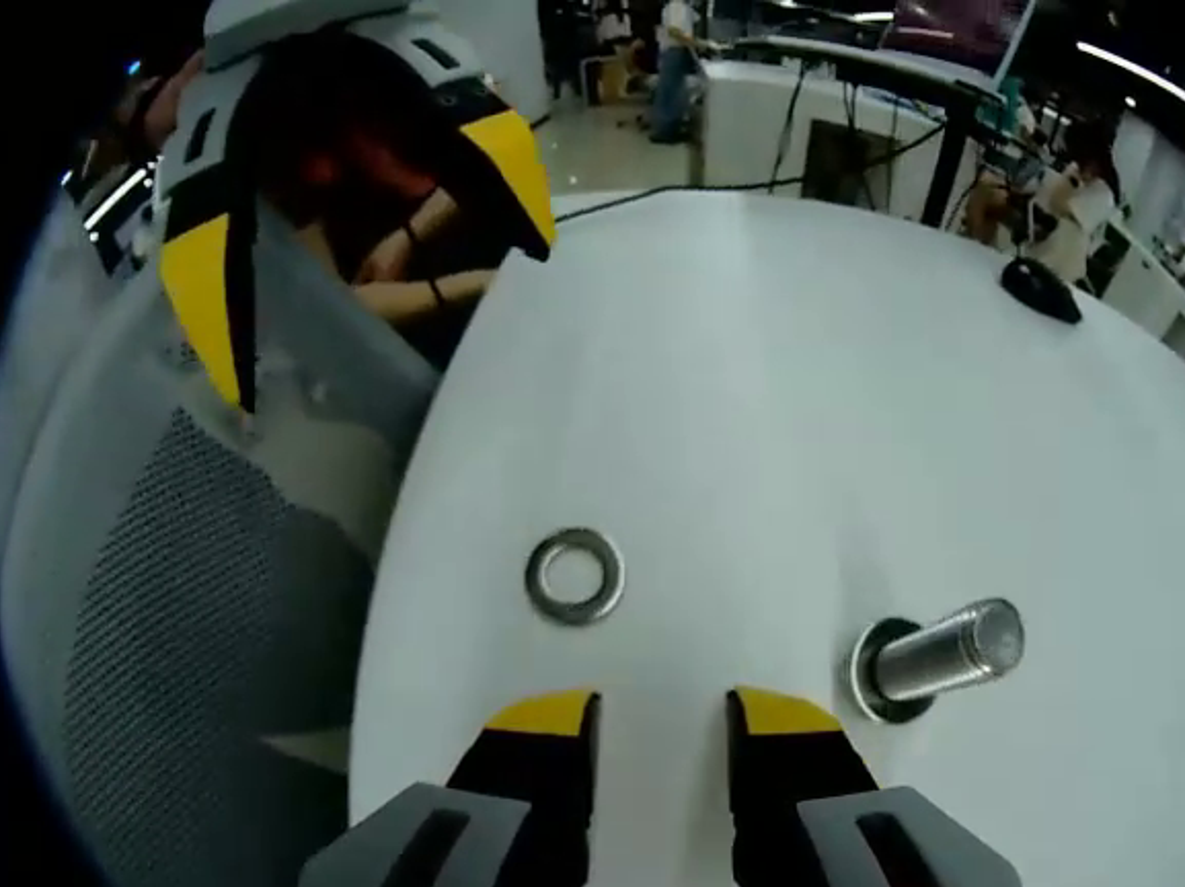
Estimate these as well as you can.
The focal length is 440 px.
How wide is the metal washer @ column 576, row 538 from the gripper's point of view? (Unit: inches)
approx. 1.4 inches
